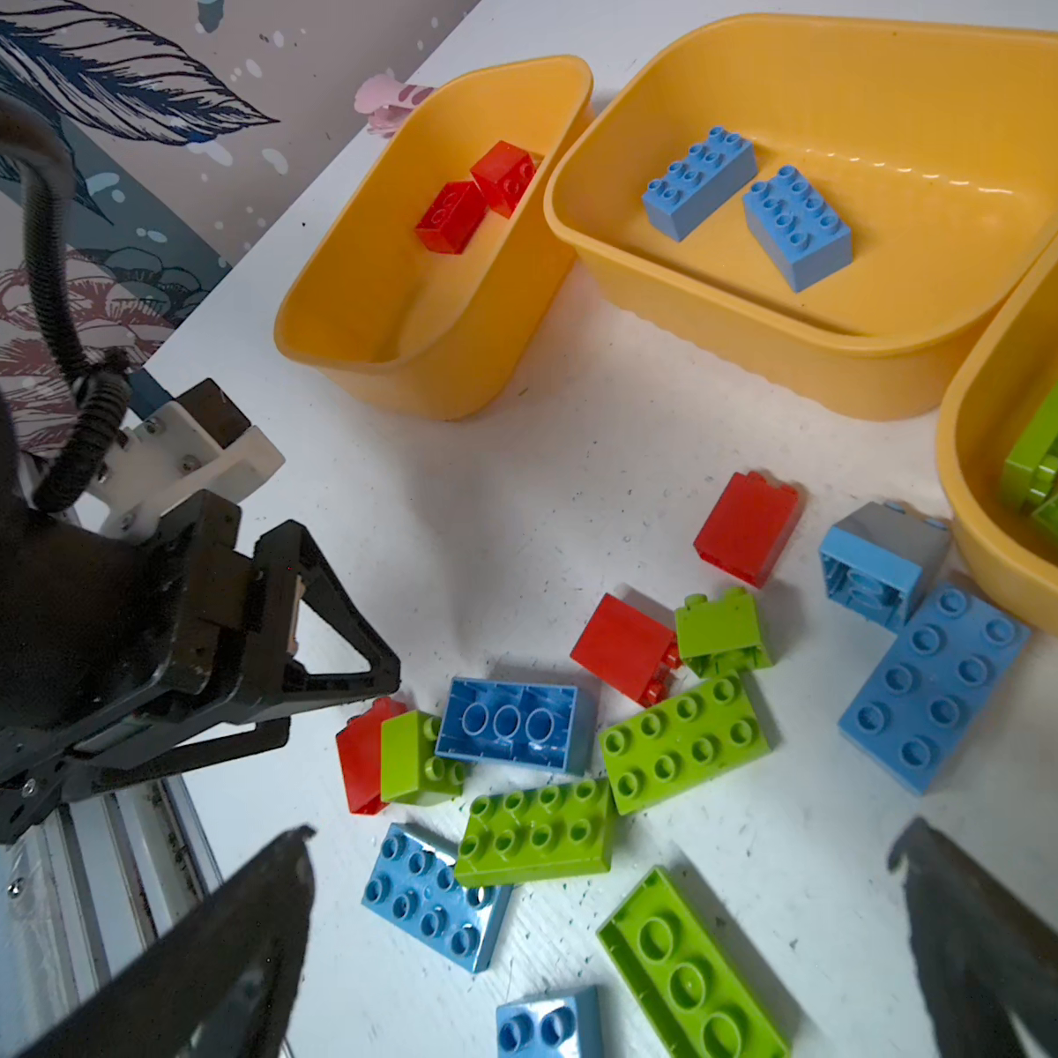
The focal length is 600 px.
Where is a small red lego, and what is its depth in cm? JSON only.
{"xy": [756, 512], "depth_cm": 25.8}
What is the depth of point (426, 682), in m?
0.301
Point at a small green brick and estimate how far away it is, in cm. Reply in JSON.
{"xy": [539, 835], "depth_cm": 22.9}
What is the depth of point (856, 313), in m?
0.296
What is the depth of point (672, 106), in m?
0.361
